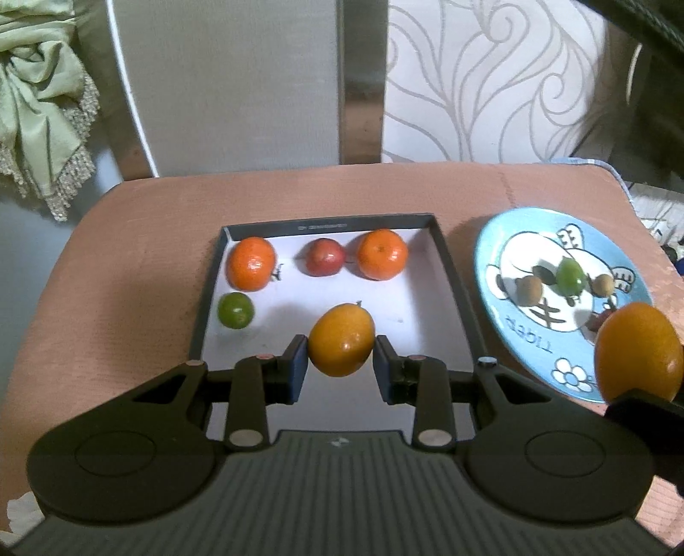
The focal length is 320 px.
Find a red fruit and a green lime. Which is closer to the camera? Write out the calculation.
Red fruit: at (326, 257), depth ≈ 24.2 cm
Green lime: at (235, 310), depth ≈ 21.7 cm
Depths: 21.7 < 24.2
Closer to the camera: green lime
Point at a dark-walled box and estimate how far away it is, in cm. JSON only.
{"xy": [453, 274], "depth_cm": 21.7}
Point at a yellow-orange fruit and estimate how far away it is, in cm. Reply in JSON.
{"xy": [341, 340], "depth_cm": 13.5}
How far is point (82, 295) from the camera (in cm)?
24.9
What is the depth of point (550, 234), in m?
0.279
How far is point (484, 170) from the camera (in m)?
0.381
